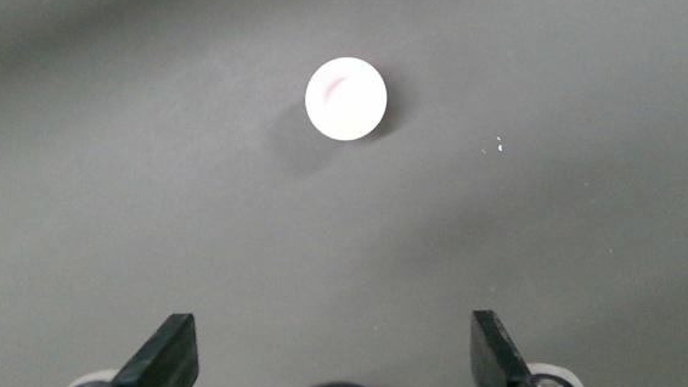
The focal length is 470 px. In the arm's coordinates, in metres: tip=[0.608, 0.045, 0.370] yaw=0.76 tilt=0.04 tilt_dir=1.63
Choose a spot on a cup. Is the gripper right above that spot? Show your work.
Cup: pixel (345, 99)
Where the gripper would land: (348, 199)
Gap right in the picture ≈ -0.001 m
Gap up in the picture ≈ 0.108 m
Picture right, in the arm's axes = (cos(yaw), sin(yaw)) = (cos(0.76), sin(0.76)) = (0.725, 0.689)
Picture up, in the arm's axes = (-sin(yaw), cos(yaw)) = (-0.689, 0.725)
Move = gap right × picture right + gap up × picture up = -0.001 × (0.725, 0.689) + 0.108 × (-0.689, 0.725) = (-0.075, 0.078) m
Goal = tip + move = (0.608, 0.045) + (-0.075, 0.078) = (0.533, 0.123) m
Distance to move = √((-0.075)² + 0.078²) = 0.108 m
Lined up (within 0.02 m)? 0.108 ≥ 0.02, so no
